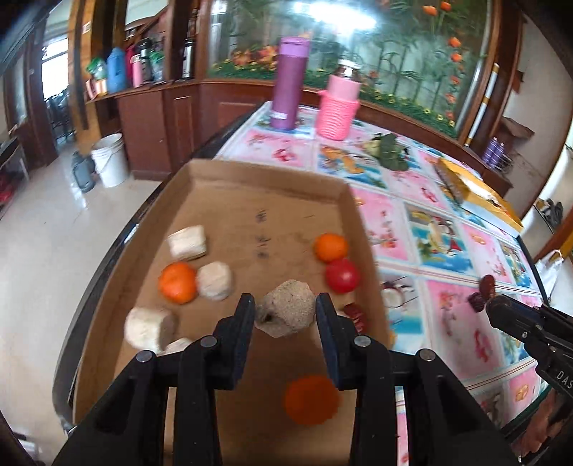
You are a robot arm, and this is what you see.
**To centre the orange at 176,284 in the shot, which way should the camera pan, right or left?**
Left.

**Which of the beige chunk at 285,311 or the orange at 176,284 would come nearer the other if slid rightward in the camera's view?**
The orange.

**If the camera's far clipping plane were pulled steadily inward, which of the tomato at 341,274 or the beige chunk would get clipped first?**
The tomato.

